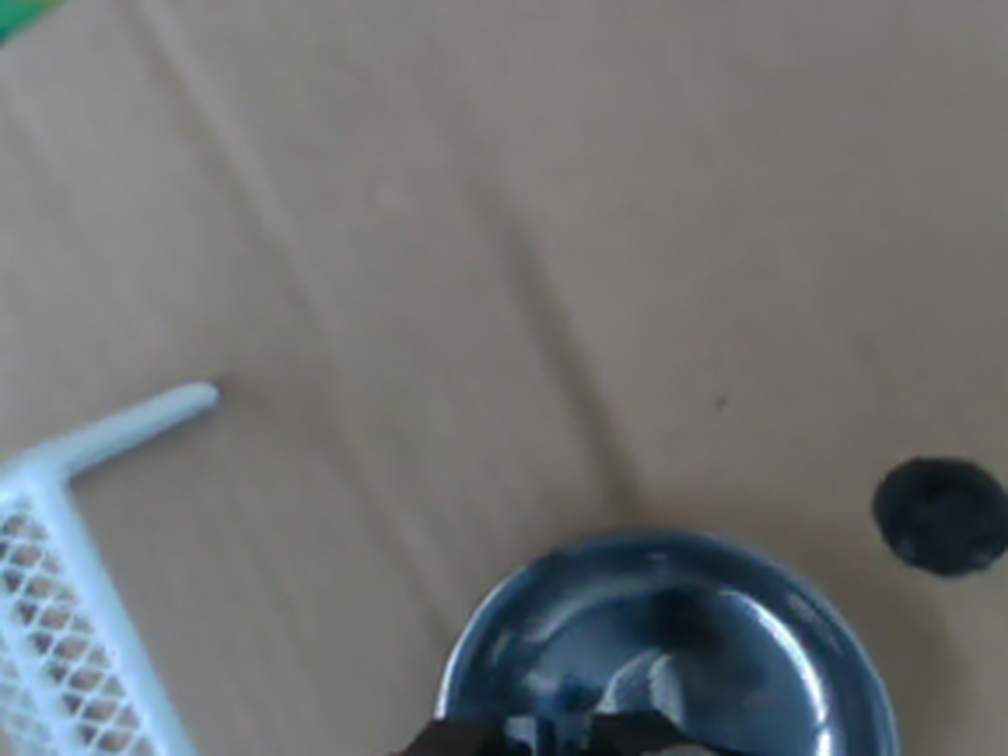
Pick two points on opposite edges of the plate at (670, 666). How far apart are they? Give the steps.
True size ~ 6.9 cm
Edges: (473, 618), (878, 676)
Size in pixels = sqrt((878 - 473)**2 + (676 - 618)**2) = 409 px
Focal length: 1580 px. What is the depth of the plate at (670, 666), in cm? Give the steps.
Depth = focal length * true size / size in pixels = 1580 * 6.9 / 409 = 26.7 cm
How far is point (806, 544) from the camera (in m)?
0.272
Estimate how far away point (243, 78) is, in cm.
28.2
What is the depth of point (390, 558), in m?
0.289
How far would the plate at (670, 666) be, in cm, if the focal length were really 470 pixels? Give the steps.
Depth = focal length * true size / size in pixels = 470 * 6.9 / 409 = 7.9 cm
